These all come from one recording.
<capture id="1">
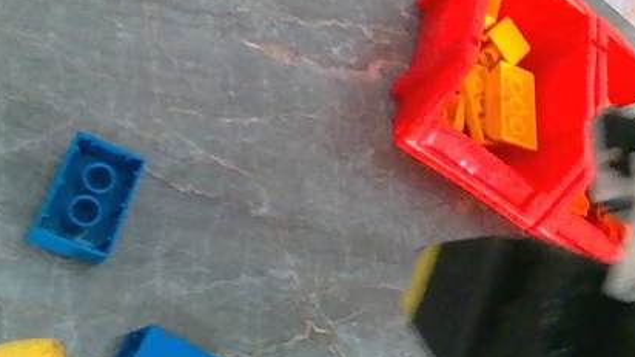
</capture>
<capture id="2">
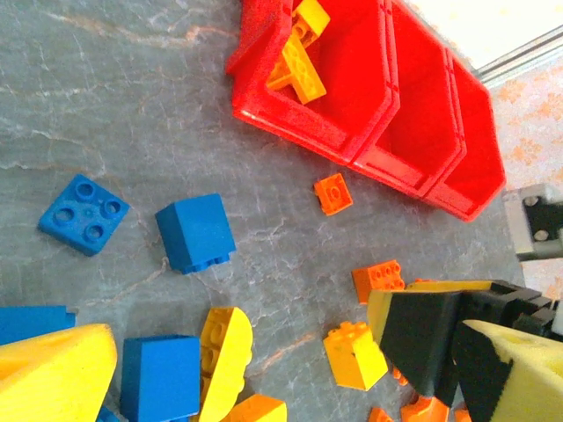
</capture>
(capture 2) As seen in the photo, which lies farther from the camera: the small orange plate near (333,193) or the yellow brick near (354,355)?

the small orange plate

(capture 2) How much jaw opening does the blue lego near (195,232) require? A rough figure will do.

4 cm

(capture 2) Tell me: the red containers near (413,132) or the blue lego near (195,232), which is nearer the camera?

the blue lego

